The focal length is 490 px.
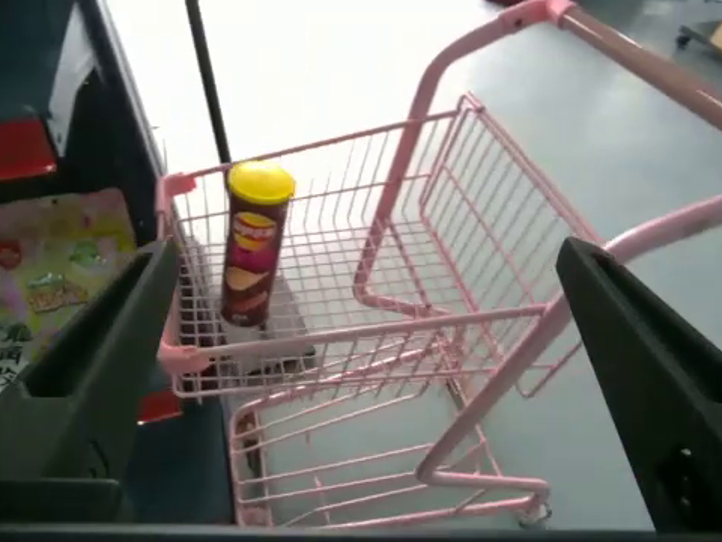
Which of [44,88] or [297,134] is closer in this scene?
[44,88]

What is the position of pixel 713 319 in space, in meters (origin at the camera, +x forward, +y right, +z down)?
(1.525, 1.011, 0.142)

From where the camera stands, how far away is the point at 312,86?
2.327 meters

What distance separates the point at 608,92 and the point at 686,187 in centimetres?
69.3

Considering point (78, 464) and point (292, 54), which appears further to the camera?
point (292, 54)

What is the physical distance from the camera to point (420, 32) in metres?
2.791

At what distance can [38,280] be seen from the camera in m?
0.590

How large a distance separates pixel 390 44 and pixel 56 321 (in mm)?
2418

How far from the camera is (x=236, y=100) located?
223.1 cm

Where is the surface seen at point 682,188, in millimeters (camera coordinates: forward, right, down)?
(1971, 1195, -307)

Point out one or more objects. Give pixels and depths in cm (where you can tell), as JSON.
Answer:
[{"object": "pink cart", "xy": [452, 286]}, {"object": "yellow lid", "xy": [260, 182], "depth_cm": 50.0}]

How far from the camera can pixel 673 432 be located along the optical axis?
8.4 cm

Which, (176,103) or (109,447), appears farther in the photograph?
(176,103)

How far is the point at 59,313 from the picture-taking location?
61.4cm

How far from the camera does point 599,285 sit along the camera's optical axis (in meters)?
0.107

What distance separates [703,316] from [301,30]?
223.0 centimetres

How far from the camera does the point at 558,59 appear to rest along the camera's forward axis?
8.711 ft

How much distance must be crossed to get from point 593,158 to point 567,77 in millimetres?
676
